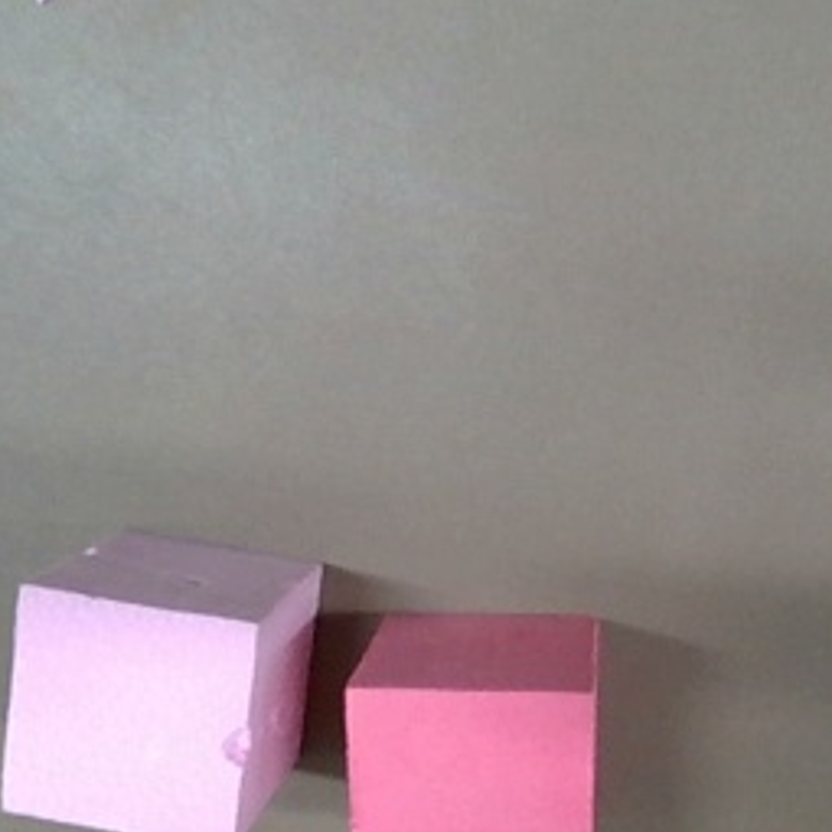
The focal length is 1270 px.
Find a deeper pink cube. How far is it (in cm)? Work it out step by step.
Position in the image: (468, 706)
Opposite edges: (351, 765), (596, 772)
Size in pixels = sqrt((596 - 351)^2 + (772 - 765)^2) = 245 px
Real size ≈ 5.9 cm
Distance = focal length * real size / size in pixels = 1270 * 5.9 / 245 = 30.6 cm
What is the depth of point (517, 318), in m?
0.342
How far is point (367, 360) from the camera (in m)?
0.347
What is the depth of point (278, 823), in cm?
37.4
